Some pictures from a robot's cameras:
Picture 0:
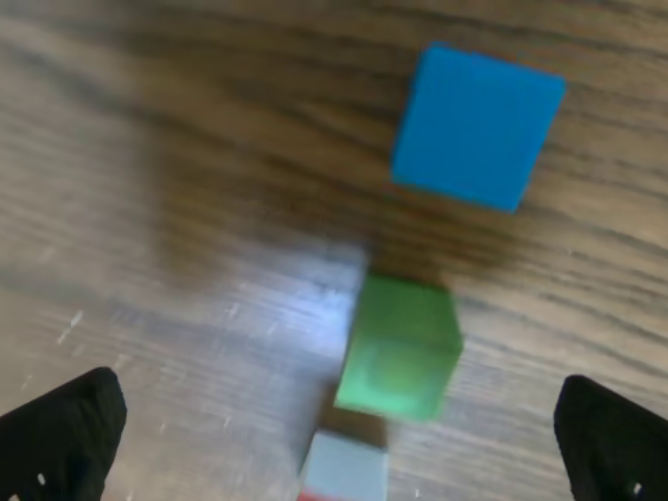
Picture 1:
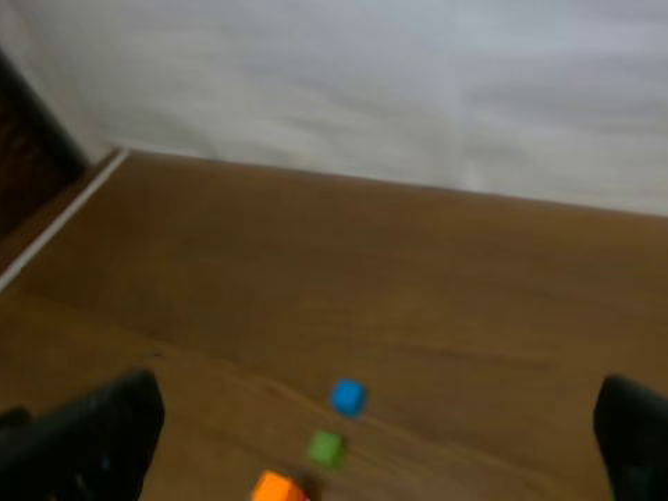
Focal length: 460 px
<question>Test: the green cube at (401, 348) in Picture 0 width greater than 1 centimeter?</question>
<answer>Yes.</answer>
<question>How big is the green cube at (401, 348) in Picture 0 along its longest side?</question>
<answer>around 3.7 centimeters</answer>
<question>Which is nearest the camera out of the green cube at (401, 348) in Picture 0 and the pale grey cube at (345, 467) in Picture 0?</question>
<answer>The green cube is the nearer one.</answer>
